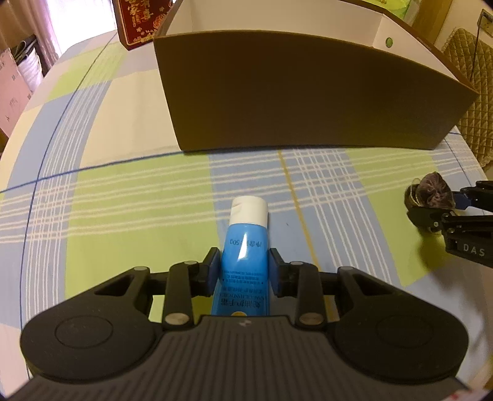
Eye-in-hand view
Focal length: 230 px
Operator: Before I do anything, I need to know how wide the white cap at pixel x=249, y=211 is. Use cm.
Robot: 2.5 centimetres
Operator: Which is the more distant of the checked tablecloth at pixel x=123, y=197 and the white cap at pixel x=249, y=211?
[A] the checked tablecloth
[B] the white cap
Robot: A
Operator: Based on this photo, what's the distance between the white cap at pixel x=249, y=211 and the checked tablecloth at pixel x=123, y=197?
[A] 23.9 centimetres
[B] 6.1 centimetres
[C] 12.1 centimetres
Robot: C
